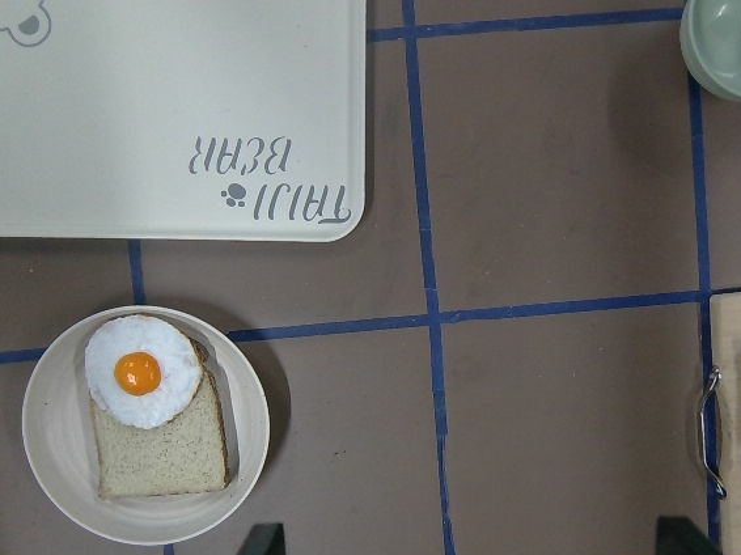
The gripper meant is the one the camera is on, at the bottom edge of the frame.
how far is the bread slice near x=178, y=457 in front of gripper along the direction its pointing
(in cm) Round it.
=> Close to 33 centimeters.
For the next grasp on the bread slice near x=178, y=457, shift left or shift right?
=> Easy: left.
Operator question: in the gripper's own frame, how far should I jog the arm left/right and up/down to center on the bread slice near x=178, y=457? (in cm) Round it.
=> It's 21 centimeters to the left and 10 centimeters down.
